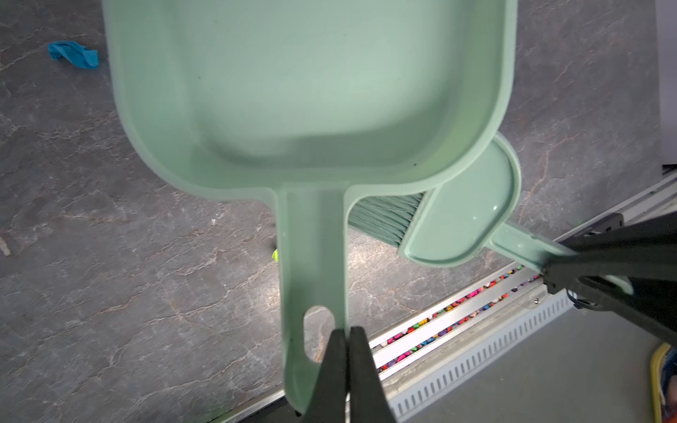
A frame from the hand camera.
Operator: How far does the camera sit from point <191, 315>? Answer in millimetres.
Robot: 247 millimetres
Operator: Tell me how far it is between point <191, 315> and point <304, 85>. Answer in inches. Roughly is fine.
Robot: 10 inches
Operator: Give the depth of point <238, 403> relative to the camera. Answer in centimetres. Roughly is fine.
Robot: 28 centimetres
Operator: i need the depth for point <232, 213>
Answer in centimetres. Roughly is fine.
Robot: 25 centimetres
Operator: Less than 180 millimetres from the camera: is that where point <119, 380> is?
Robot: No
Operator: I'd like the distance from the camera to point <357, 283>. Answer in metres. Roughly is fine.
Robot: 0.30 metres
